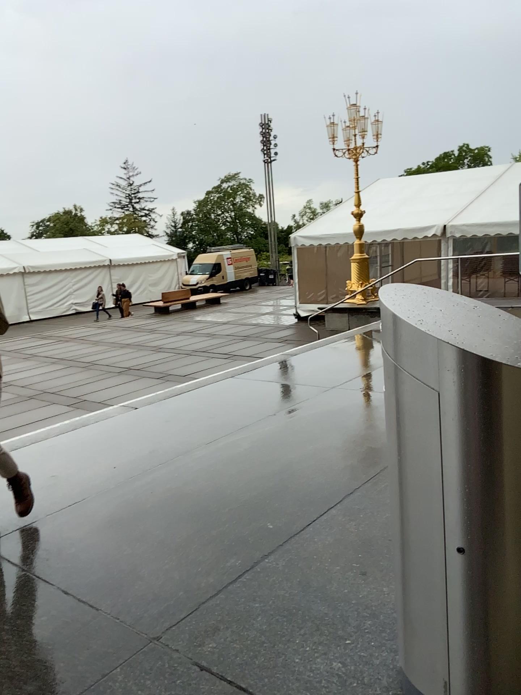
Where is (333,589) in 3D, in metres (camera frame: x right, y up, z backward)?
(0.30, -1.01, -2.39)

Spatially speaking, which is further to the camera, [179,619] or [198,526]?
[198,526]

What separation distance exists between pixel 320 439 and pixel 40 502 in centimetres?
190

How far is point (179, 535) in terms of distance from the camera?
2.96m

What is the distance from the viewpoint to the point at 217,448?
4.12 metres

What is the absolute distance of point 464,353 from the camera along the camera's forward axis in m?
1.43

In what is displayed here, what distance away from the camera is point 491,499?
57.7 inches

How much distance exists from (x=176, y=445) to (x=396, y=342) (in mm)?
2884

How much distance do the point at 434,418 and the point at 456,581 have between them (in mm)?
450

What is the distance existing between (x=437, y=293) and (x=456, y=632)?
972 mm

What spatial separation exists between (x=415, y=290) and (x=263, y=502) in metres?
1.87

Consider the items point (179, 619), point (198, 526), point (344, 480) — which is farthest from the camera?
point (344, 480)

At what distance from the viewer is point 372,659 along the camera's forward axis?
1.99 metres

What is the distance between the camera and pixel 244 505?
3.25 metres

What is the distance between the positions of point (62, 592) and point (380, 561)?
1408 millimetres

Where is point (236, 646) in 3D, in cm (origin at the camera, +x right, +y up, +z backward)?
(-9, -110, -210)

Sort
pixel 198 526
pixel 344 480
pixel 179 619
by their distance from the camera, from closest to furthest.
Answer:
pixel 179 619
pixel 198 526
pixel 344 480

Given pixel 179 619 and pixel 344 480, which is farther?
pixel 344 480

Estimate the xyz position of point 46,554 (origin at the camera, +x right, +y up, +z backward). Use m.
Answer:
(-1.07, -1.04, -2.88)

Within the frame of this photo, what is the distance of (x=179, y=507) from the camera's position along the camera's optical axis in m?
3.27

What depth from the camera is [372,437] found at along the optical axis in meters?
4.12

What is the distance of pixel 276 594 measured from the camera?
239 centimetres
